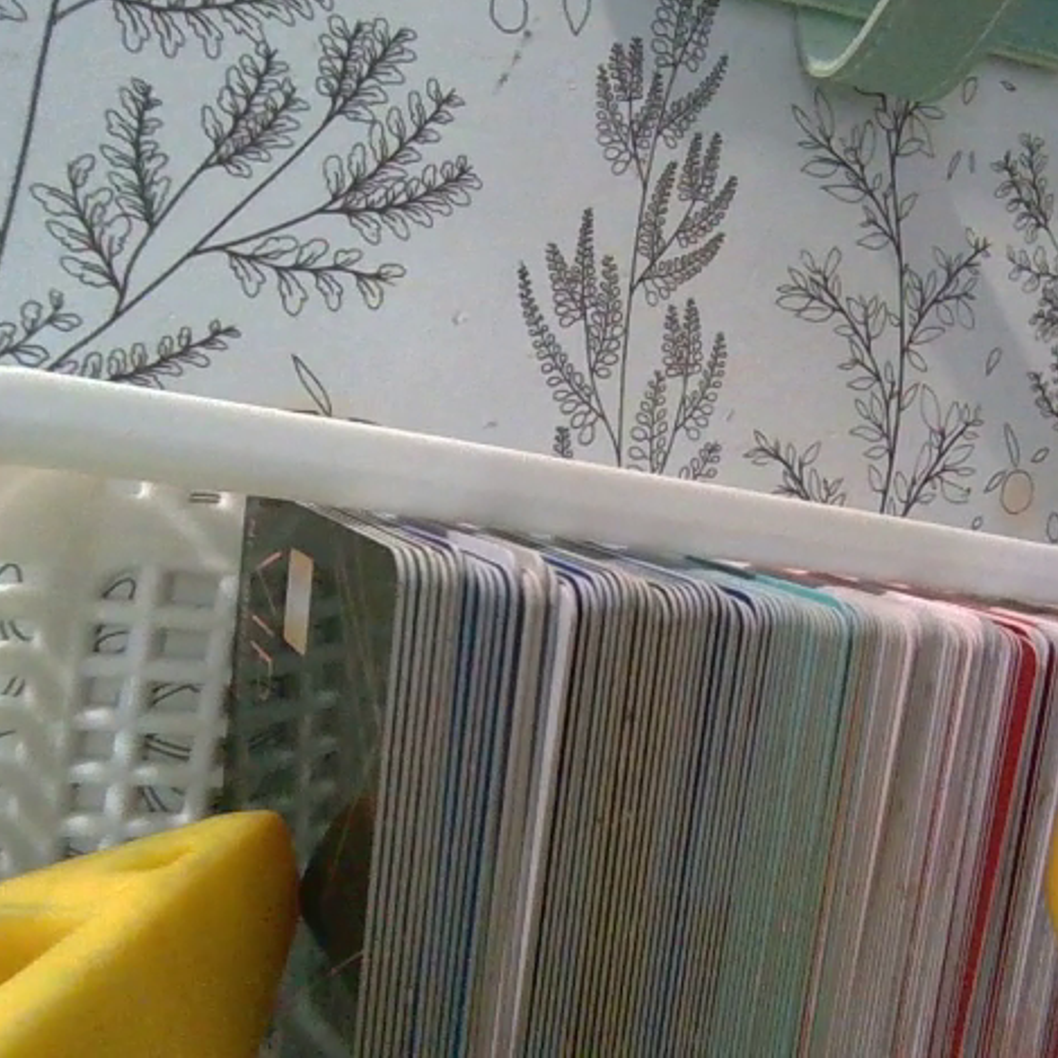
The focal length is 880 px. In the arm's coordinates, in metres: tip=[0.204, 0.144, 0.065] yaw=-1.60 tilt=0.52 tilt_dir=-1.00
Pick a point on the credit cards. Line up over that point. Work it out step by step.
Credit cards: at (795, 810)
Where the gripper would land: (674, 851)
Error right in the picture: about 0.013 m
Error up in the picture: about 0.002 m
Picture right, in the arm's axes = (cos(yaw), sin(yaw)) = (cos(-1.60), sin(-1.60)) = (-0.029, -1.000)
Picture up, in the arm's axes = (-sin(yaw), cos(yaw)) = (1.000, -0.029)
Move = error right * picture right + error up * picture up = 0.013 * (-0.029, -1.000) + 0.002 * (1.000, -0.029) = (0.002, -0.013) m
New position = tip + move = (0.204, 0.144) + (0.002, -0.013) = (0.206, 0.131) m
Length of the move = sqrt(0.002^2 + (-0.013)^2) = 0.013 m
Lined up before the move (within 0.02 m)? 0.013 < 0.02, so yes
